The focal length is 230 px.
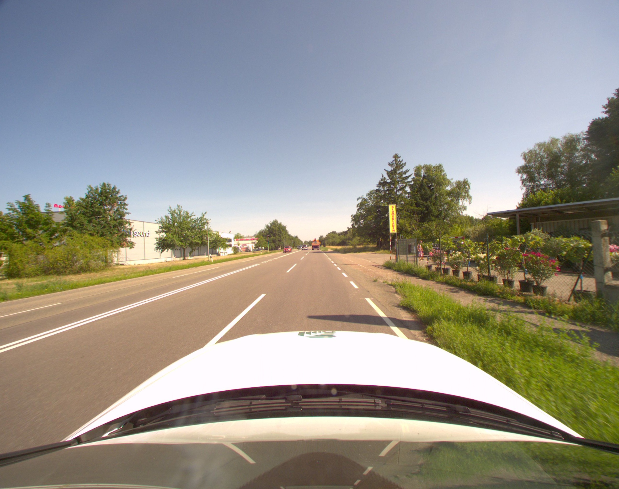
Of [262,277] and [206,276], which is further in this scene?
[206,276]

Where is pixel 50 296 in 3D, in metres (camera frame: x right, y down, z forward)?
(-10.07, 2.03, 8.87)

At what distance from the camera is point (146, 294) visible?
7.82 metres

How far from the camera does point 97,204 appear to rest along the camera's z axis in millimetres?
23088

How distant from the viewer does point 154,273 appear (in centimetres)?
1639

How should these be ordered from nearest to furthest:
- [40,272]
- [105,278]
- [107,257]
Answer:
[105,278], [40,272], [107,257]

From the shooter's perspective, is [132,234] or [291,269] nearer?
[291,269]

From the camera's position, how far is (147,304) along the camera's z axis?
6.20 meters

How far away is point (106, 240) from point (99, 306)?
16.7m

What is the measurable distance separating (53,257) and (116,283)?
8.56 meters

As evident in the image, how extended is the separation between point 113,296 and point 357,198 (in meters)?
41.2

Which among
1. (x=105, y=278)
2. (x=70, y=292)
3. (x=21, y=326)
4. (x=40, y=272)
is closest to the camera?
(x=21, y=326)

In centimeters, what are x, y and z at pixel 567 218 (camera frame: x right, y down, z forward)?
(1629, -155, 1487)

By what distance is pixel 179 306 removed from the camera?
5.97 meters

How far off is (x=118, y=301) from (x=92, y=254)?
53.9ft

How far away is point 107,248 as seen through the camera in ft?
72.3

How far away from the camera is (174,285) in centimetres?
950

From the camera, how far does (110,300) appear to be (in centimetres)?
706

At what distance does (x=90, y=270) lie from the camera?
57.6 feet

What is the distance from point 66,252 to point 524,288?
25.3 m

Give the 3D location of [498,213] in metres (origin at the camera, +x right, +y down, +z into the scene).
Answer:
(12.13, -1.92, 15.23)

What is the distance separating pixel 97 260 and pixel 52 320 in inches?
654

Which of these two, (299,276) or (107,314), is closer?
(107,314)
